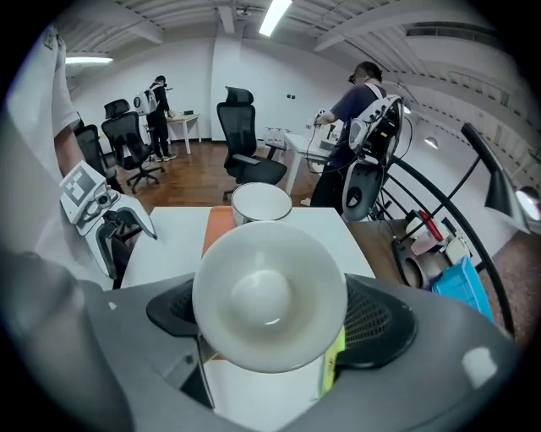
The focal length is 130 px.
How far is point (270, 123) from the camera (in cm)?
305.3
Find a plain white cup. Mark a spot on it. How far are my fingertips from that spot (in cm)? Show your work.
Where the fingertips would meet: at (262, 272), depth ≈ 10.7 cm
Plain white cup: at (254, 202), depth ≈ 15.7 cm
Ahead = object depth − fingertip depth = 15.7 − 10.7 = 5.0 cm
Right of the fingertips ≈ -1.2 cm
Down from the fingertips ≈ -6.6 cm
Distance = √(ahead² + right² + down²) = √(5.0² + (-1.2)² + (-6.6)²) = 8.4 cm
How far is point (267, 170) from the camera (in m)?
1.225
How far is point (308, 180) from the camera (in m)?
2.363
